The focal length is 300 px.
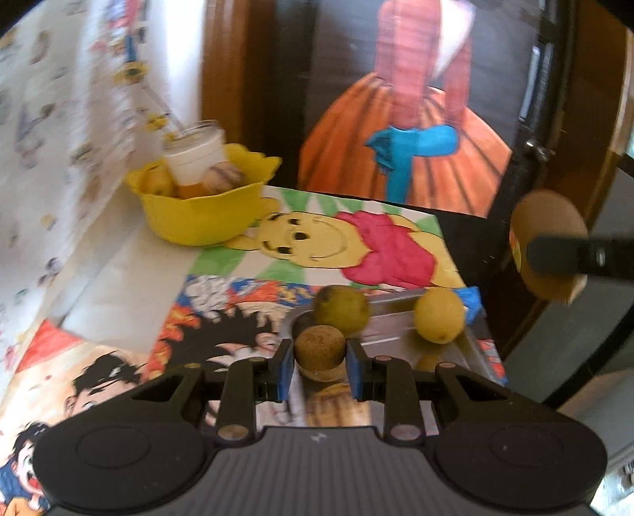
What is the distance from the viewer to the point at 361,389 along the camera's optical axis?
0.340ft

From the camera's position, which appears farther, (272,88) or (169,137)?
(272,88)

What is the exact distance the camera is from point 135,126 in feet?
1.001

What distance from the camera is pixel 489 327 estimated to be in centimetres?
92.8

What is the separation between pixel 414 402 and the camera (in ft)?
0.234

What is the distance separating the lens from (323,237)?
0.444 meters

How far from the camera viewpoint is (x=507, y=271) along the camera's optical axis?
0.861 meters

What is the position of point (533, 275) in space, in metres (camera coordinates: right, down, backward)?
(0.107, 0.000, -0.118)

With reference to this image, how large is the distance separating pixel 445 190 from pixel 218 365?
75.7 cm

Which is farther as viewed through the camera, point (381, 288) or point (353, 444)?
point (381, 288)

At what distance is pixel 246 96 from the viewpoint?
1.497 feet

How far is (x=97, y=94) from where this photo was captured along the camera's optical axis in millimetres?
212

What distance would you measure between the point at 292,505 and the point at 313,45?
73.9 cm

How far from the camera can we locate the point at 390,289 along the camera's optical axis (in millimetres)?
360

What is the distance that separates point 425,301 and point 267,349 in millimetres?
164

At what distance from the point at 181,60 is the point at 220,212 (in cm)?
31.7

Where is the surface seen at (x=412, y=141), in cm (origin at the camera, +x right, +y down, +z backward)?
(23.9, -34.3, -67.3)

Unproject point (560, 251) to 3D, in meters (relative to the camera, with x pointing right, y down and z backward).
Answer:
(0.116, -0.012, -0.106)

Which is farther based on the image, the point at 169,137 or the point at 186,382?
the point at 169,137

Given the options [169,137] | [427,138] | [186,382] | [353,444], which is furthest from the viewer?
[427,138]

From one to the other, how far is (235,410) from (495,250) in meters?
1.057

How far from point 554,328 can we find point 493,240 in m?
0.384

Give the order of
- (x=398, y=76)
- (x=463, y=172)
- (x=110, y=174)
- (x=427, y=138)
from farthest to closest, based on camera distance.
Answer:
(x=463, y=172) > (x=427, y=138) > (x=398, y=76) > (x=110, y=174)
